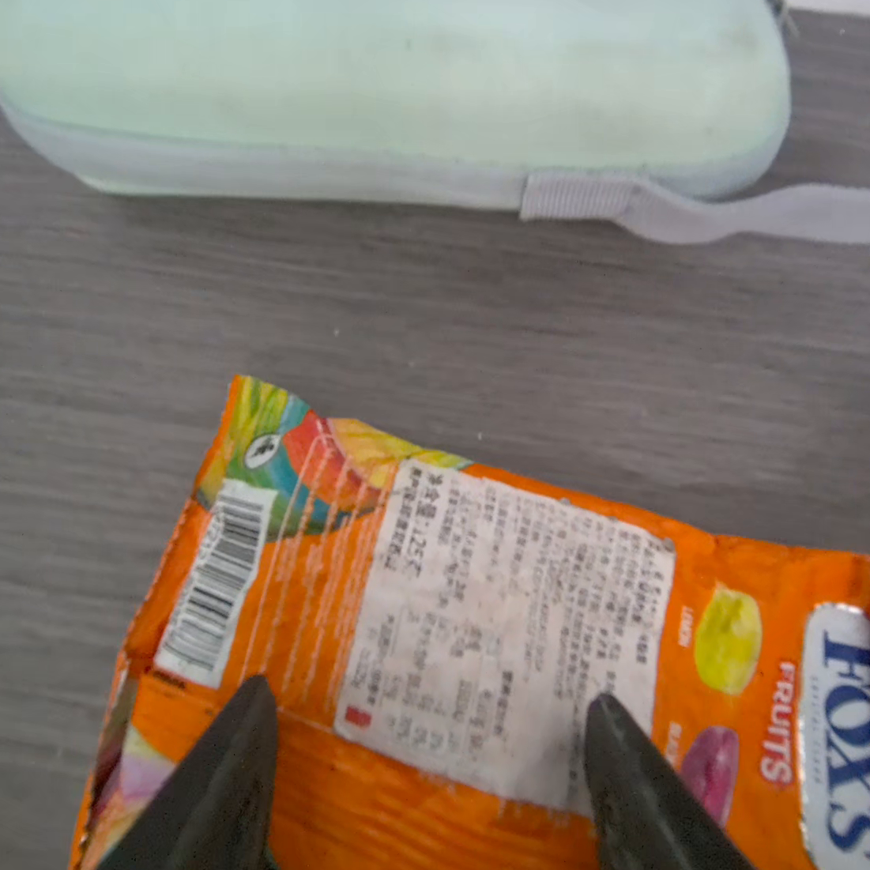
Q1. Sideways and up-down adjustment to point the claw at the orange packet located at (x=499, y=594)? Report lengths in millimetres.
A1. right: 11 mm and up: 19 mm

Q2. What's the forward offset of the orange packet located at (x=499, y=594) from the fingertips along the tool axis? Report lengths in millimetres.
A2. approximately 8 mm

